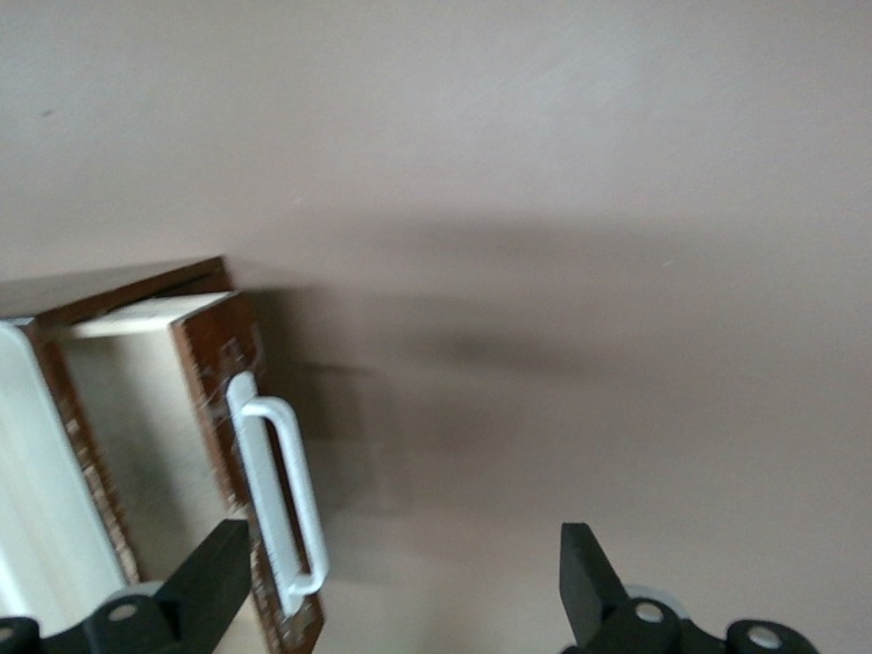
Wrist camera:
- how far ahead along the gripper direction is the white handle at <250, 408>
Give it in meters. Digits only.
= 0.214
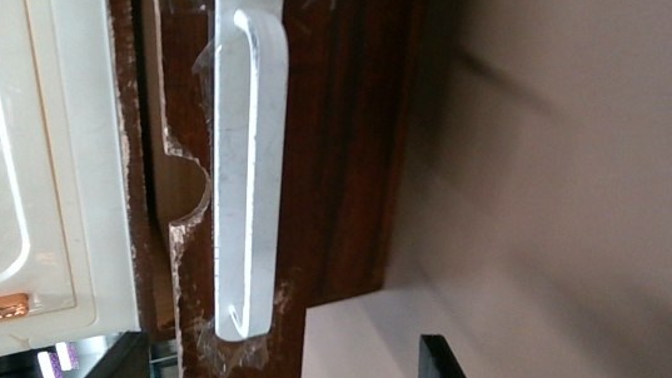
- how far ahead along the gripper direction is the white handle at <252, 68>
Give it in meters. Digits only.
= 0.048
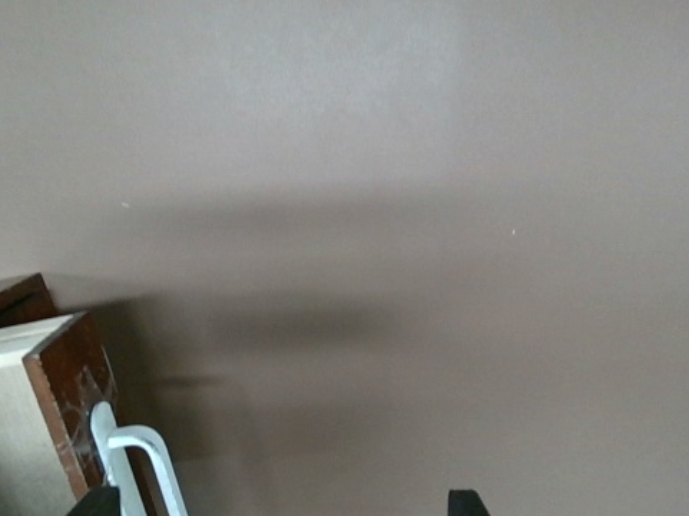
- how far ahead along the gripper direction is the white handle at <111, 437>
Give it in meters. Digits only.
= 0.184
